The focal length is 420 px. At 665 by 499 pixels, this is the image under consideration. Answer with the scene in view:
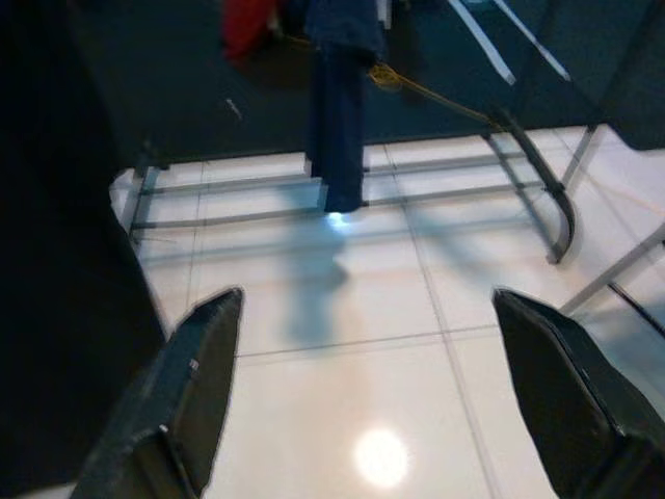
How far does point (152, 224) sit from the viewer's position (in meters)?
1.043

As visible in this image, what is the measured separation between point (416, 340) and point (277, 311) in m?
0.289

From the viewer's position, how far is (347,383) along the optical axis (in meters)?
0.792

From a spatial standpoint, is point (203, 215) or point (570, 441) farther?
point (203, 215)

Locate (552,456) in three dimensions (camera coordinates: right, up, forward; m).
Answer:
(0.044, -0.042, 0.083)

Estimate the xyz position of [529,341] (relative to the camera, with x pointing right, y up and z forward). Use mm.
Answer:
(44, -21, 92)

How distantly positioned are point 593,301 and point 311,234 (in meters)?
0.617

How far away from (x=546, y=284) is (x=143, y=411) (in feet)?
3.228

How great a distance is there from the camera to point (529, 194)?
41.86 inches

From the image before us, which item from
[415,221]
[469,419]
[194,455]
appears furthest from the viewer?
[415,221]

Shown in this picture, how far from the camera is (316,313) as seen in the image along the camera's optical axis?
88.5 centimetres

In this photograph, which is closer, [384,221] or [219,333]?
[219,333]

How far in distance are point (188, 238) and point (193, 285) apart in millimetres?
141

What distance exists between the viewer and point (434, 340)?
2.705ft

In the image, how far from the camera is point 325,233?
0.997m

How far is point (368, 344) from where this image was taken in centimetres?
83.0

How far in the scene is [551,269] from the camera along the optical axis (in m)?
0.938

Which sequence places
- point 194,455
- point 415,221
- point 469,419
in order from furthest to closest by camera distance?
1. point 415,221
2. point 469,419
3. point 194,455

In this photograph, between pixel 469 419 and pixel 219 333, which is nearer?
pixel 219 333

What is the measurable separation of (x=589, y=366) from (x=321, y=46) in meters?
0.696

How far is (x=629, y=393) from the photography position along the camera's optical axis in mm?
72

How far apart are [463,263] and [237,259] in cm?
51.1

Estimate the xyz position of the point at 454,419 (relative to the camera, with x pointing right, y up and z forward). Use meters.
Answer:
(0.218, -0.307, 0.733)
